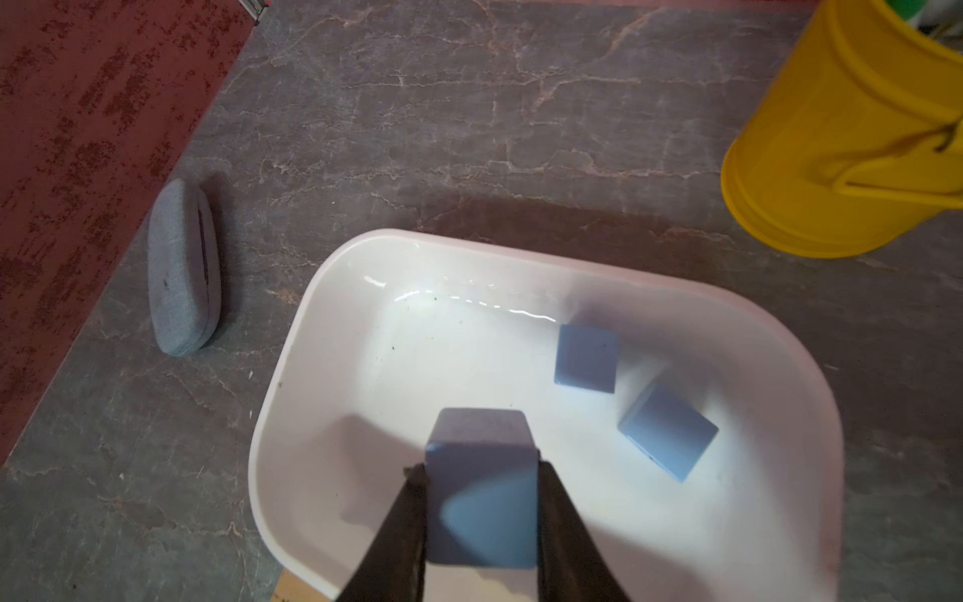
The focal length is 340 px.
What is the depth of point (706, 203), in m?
0.209
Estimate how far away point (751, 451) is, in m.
0.156
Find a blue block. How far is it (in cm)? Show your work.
Position in the image: (479, 450)
Opposite edges: (428, 487), (537, 488)
Size in pixels = √((537 - 428)² + (488 - 487)²) = 109 px
Actual size ≈ 2.7 cm
Distance = focal length × actual size / size in pixels = 340 × 2.7 / 109 = 8.4 cm
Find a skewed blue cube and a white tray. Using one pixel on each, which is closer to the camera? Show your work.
Skewed blue cube: at (587, 360), depth ≈ 17.4 cm
White tray: at (429, 318), depth ≈ 23.8 cm
Compare the depths: 17.4 < 23.8
Closer: skewed blue cube
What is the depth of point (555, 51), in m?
0.271
